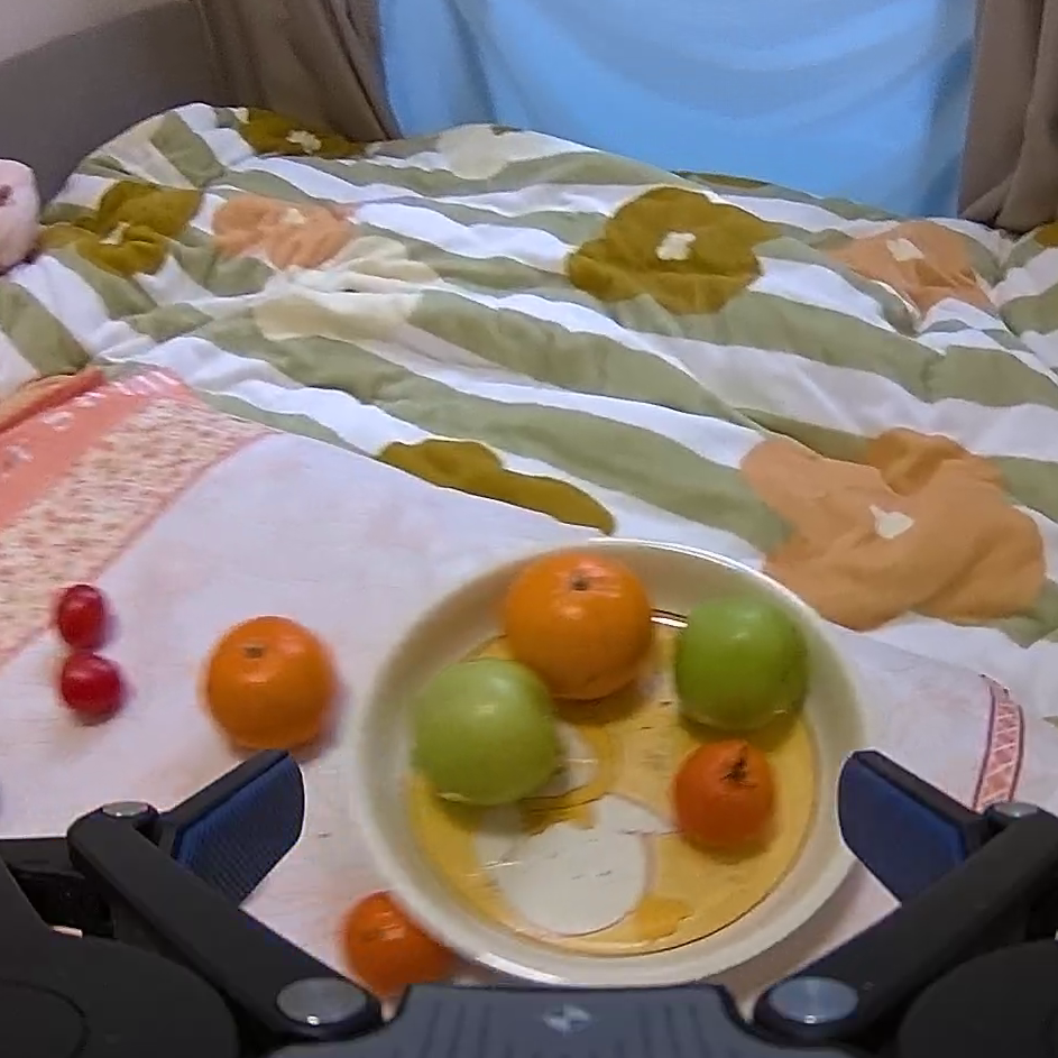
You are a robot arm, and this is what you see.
1. Exceeds 9 centimetres in width: the small orange at (573, 612)?
no
2. Let me know the depth of the flowered quilt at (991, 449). (in centimeters) No need to be exact.
70 centimetres
3. The bowl at (454, 626) is how far from the small orange at (573, 612)? (in centimeters) No need to be exact.
6 centimetres
